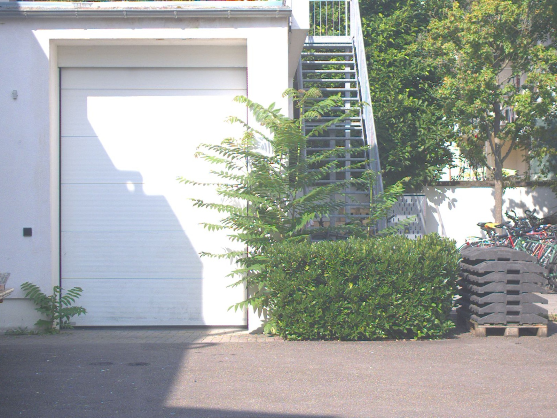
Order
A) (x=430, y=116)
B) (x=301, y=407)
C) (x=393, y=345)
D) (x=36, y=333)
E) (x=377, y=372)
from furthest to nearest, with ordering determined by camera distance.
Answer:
(x=430, y=116) → (x=36, y=333) → (x=393, y=345) → (x=377, y=372) → (x=301, y=407)

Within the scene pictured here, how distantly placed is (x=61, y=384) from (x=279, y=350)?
2883mm

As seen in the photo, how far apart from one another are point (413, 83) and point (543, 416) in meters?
17.7

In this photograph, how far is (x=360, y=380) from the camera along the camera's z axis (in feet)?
34.0

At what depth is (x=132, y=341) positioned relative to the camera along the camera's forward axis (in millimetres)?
13300

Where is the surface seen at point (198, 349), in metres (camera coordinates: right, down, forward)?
(-0.81, 1.42, 12.14)

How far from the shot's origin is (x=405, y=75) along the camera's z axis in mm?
25688

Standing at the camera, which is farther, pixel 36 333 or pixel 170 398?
pixel 36 333

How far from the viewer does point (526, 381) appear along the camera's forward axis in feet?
34.6

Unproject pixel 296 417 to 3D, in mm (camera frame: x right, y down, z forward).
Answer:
(125, 1462, 8428)

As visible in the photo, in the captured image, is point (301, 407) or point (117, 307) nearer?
point (301, 407)

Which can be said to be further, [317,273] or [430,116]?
[430,116]

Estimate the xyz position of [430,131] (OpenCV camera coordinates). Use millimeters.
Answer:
(3282, -1655, 25716)

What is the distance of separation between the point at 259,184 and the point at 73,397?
18.4 feet

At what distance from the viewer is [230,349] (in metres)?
12.2

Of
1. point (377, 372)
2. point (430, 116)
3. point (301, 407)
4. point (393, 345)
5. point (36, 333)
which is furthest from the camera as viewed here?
point (430, 116)

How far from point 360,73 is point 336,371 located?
12.2m

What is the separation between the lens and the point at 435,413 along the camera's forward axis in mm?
8574

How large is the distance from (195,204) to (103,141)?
1.45 meters

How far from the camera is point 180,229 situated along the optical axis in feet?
50.9

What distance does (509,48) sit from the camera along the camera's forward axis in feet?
73.0

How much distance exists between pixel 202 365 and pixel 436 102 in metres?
16.1

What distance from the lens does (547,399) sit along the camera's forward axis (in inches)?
367
